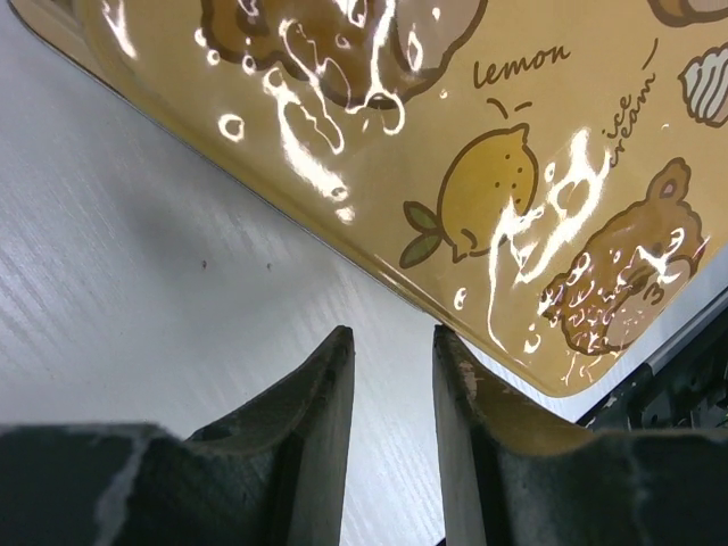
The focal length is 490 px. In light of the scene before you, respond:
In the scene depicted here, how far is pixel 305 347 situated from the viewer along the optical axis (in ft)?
0.588

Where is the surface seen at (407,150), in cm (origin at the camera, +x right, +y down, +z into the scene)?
(1.0, -2.6, 10.6)

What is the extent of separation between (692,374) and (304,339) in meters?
0.253

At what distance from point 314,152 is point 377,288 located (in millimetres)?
95

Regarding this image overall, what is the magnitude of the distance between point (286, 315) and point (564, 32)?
0.393 ft

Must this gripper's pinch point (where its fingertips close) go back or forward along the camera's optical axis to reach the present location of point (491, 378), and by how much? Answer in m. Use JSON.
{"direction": "back", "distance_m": 0.048}

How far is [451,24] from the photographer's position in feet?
0.328

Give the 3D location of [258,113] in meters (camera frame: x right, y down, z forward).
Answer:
(-0.019, -0.030, 0.092)

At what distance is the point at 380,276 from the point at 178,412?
9.1cm

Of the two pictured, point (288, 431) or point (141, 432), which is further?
point (288, 431)

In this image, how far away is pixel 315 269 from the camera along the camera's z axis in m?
0.175

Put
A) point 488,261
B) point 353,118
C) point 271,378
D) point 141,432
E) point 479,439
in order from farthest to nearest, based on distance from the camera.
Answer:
1. point 271,378
2. point 488,261
3. point 353,118
4. point 479,439
5. point 141,432

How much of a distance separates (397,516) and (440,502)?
23 mm

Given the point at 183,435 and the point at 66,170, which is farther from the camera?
the point at 183,435

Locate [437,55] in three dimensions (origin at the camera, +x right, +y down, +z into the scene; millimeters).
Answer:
(15, -45, 100)

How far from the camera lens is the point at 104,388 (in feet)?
0.501

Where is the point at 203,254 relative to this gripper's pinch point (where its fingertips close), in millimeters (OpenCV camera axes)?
(-59, -25, 8)

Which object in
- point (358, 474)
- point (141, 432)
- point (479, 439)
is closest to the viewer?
point (141, 432)

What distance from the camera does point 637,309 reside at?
0.525ft

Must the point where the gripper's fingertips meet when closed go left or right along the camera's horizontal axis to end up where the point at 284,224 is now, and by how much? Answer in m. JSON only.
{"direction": "left", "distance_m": 0.035}

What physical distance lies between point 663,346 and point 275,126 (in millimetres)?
286

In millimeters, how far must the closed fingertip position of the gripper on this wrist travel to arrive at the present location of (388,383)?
56

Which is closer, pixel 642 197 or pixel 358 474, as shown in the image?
pixel 642 197

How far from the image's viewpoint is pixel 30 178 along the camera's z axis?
13.4cm

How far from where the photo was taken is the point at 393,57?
0.097m

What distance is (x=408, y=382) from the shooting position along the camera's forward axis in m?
0.203

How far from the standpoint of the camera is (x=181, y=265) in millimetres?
155
